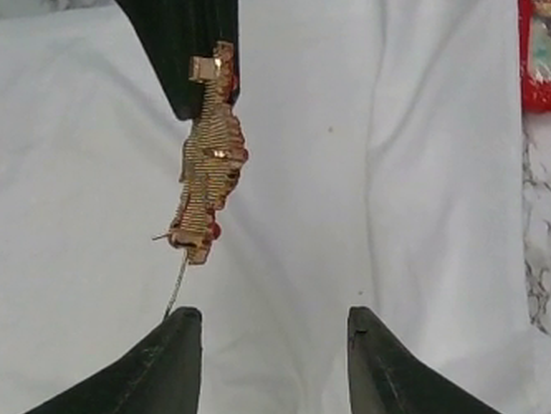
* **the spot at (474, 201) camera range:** 0.409 m
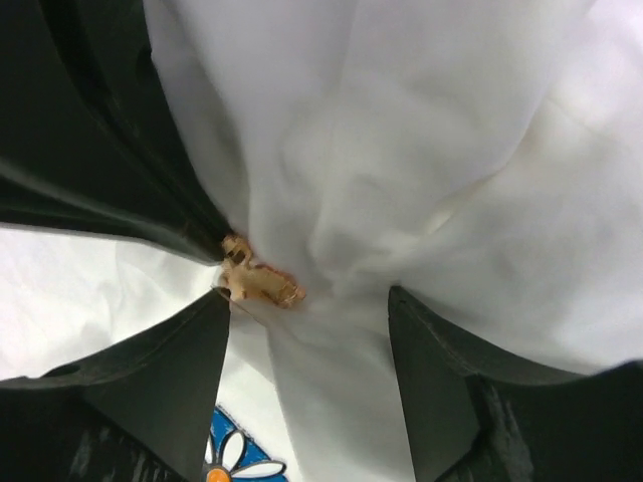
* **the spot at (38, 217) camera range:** 0.118 m
